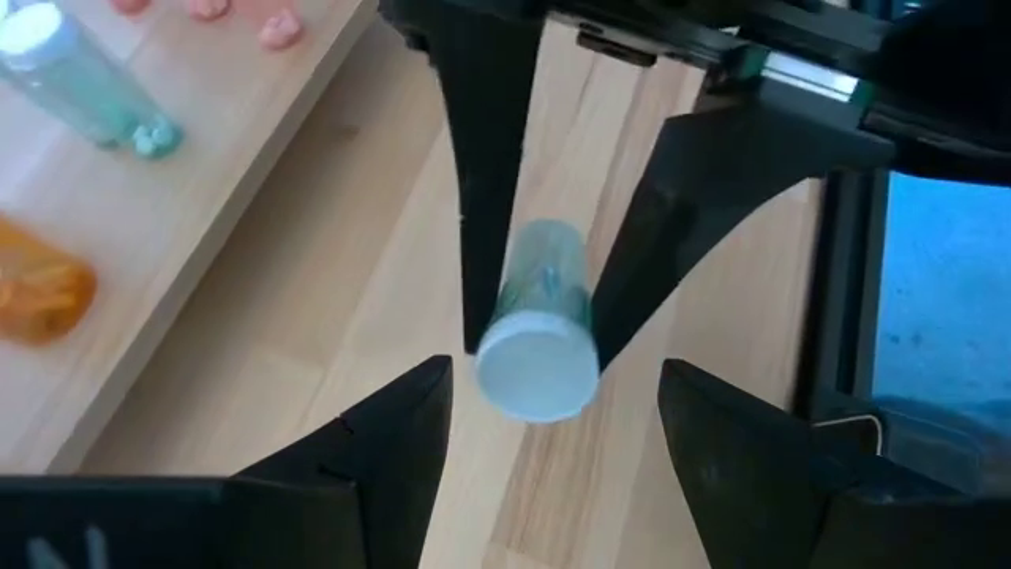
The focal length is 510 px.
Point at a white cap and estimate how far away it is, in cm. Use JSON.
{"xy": [534, 362], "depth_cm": 11.1}
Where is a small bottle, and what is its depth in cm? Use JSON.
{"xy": [68, 76], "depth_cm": 19.1}
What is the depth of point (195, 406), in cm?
23.2
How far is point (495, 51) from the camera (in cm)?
9.1
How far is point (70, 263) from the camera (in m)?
0.21
